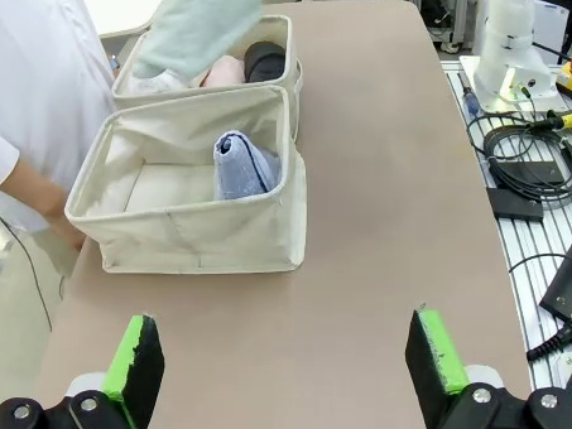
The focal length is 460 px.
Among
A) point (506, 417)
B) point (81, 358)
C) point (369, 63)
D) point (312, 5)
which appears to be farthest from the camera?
point (312, 5)

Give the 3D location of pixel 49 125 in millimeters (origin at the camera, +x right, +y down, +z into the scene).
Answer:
(-398, -149, 690)

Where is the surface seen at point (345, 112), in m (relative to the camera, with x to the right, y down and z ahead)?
(0.103, -0.175, 0.773)

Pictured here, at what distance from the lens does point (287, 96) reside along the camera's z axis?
594 mm

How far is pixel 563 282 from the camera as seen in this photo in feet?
2.157

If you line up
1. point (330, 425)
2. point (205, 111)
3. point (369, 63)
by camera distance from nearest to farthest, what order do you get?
point (330, 425), point (205, 111), point (369, 63)

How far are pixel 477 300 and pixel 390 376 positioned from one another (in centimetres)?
14.7

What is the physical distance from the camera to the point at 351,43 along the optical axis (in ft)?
3.043

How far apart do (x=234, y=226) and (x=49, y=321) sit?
4.703 feet

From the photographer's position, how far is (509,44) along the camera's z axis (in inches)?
34.46

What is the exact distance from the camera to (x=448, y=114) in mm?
750

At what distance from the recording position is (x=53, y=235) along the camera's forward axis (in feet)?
2.771

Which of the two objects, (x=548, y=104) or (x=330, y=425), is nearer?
(x=330, y=425)

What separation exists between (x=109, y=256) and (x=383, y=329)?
0.366 meters

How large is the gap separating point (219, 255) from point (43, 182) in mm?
366

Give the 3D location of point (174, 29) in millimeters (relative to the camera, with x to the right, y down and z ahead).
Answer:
(-117, -195, 446)

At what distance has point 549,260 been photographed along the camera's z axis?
2.322 feet

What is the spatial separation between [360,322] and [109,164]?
1.405 feet

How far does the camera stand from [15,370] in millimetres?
1452

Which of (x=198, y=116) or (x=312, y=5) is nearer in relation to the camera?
(x=198, y=116)

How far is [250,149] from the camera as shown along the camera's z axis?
483 millimetres

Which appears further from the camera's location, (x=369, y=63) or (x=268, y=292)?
(x=369, y=63)

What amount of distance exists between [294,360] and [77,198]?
0.343m
